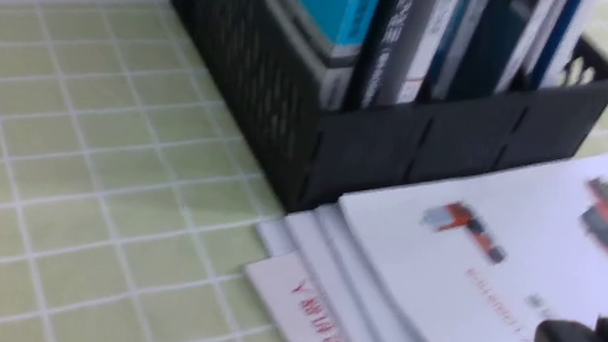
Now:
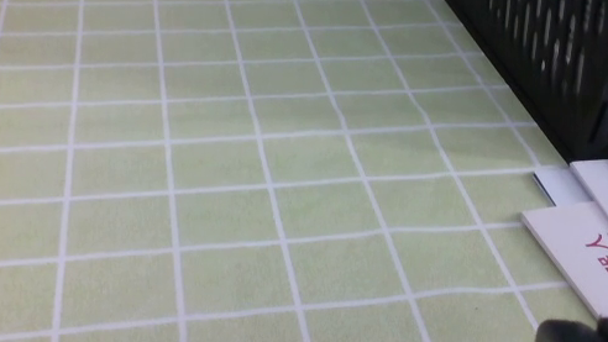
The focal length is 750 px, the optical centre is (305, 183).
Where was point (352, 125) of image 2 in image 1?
[106, 185]
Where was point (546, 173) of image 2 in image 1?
[267, 224]
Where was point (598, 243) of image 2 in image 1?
[301, 288]
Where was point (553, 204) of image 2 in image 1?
[270, 254]
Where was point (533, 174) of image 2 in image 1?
[257, 225]
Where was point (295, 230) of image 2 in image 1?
[55, 299]
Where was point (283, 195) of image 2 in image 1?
[43, 264]
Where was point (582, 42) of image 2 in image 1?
[291, 122]
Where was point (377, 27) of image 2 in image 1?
[129, 74]
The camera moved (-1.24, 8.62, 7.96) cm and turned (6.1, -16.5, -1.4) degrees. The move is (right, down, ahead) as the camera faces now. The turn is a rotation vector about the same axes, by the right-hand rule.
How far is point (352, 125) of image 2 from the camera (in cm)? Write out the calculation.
Match in image 1: (106, 185)
Lens distortion: small
Corrected for the turn = (106, 185) rotated by (-6.1, 16.5, 1.4) degrees = (325, 262)
Disparity in y = 262 - 125 = 137 px
Pixels from centre = 262 - 183 = 79 px
Depth = (focal length * move down - pixels from centre * move ahead) / disparity = (750 * 8.62 - 79 * 7.96) / 137 = (6465 - 628.84) / 137 = 5836.16 / 137 = 42.6 cm
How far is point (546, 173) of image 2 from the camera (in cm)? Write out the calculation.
Match in image 1: (267, 224)
Lens distortion: small
Corrected for the turn = (267, 224) rotated by (-6.1, 16.5, 1.4) degrees = (485, 309)
Disparity in y = 309 - 173 = 136 px
Pixels from centre = 309 - 183 = 126 px
Depth = (focal length * move down - pixels from centre * move ahead) / disparity = (750 * 8.62 - 126 * 7.96) / 136 = (6465 - 1002.96) / 136 = 5462.04 / 136 = 40.2 cm
